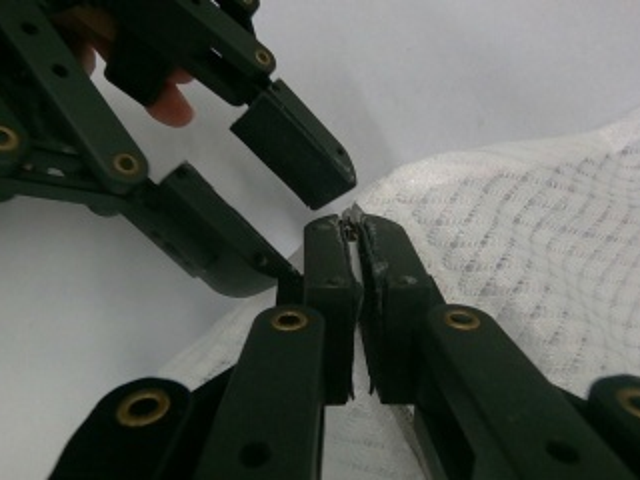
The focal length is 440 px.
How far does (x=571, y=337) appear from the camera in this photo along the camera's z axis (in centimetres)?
12.4

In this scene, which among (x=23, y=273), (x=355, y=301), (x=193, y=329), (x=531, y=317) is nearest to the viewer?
(x=355, y=301)

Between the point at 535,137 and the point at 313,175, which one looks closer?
the point at 313,175

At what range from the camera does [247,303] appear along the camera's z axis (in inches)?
6.22

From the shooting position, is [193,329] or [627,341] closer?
[627,341]

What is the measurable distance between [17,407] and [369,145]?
16.9 cm

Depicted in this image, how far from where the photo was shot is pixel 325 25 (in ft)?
0.745

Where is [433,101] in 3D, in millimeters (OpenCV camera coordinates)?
(48, -59, 183)

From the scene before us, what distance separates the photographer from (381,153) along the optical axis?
0.579 feet

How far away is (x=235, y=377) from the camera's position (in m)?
0.058

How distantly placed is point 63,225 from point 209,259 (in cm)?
12.7

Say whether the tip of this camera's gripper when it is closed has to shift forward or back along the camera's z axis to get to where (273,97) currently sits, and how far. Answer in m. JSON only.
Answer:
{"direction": "forward", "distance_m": 0.022}

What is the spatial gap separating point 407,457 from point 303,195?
0.276 ft

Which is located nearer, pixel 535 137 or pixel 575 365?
pixel 575 365

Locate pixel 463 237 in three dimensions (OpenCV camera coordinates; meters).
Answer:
(0.048, -0.001, 0.145)

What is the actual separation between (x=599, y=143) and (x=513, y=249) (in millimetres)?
54

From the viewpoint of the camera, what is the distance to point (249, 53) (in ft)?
0.417

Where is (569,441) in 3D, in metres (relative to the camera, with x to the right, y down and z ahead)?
(0.027, 0.022, 0.046)

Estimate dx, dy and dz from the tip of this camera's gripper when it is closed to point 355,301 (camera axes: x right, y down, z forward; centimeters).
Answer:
(-0.4, 0.3, -3.0)

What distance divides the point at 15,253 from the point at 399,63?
7.77 inches

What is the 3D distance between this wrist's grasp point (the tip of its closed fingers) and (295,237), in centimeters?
5.9

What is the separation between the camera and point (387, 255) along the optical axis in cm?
8.5

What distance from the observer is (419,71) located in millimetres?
193

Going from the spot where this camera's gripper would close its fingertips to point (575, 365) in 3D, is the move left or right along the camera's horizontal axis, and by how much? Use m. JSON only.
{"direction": "right", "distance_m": 0.059}

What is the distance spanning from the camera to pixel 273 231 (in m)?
0.171

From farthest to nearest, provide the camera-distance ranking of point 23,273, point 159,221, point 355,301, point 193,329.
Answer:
1. point 23,273
2. point 193,329
3. point 159,221
4. point 355,301

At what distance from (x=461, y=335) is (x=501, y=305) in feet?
0.242
